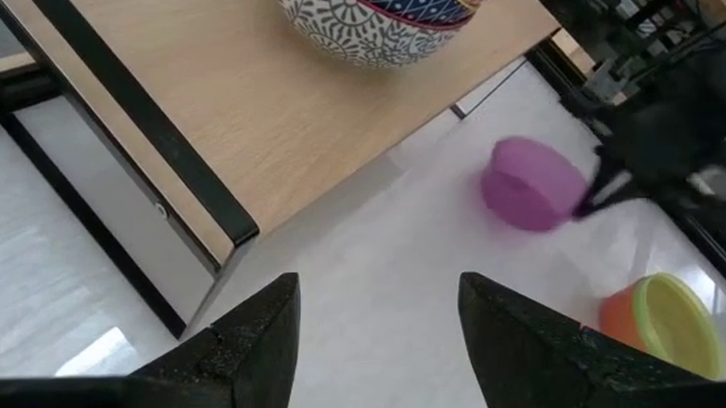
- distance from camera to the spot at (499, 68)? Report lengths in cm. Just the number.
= 35.0
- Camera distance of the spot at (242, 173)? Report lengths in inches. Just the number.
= 7.5
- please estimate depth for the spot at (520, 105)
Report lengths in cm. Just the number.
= 64.9
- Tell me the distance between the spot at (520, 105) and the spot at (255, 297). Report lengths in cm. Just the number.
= 63.7
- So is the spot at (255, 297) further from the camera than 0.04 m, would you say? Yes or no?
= yes
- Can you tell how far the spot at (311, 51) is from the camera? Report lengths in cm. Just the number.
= 24.9
